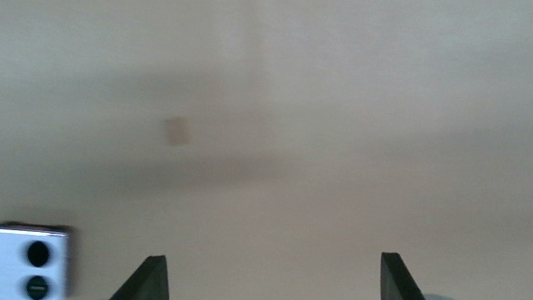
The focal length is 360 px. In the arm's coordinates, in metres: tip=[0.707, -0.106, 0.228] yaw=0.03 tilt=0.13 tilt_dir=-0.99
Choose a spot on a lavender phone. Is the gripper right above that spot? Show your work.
Lavender phone: at (33, 265)
Spot straight below the gripper: (274, 138)
Offset right in the image ≈ -0.266 m
Offset up in the image ≈ -0.126 m
Image right, in the arm's axes = (cos(yaw), sin(yaw)) = (cos(0.03), sin(0.03)) = (1.000, 0.030)
Image up, in the arm's axes = (-sin(yaw), cos(yaw)) = (-0.030, 1.000)
Move = offset right * image right + offset up * image up = -0.266 * (1.000, 0.030) + (-0.126) * (-0.030, 1.000) = (-0.262, -0.134) m
Target = tip + move = (0.707, -0.106) + (-0.262, -0.134) = (0.445, -0.240) m
Distance to move = sqrt((-0.262)^2 + (-0.134)^2) = 0.294 m
Lined up (within 0.02 m)? 0.294 >= 0.02, so no
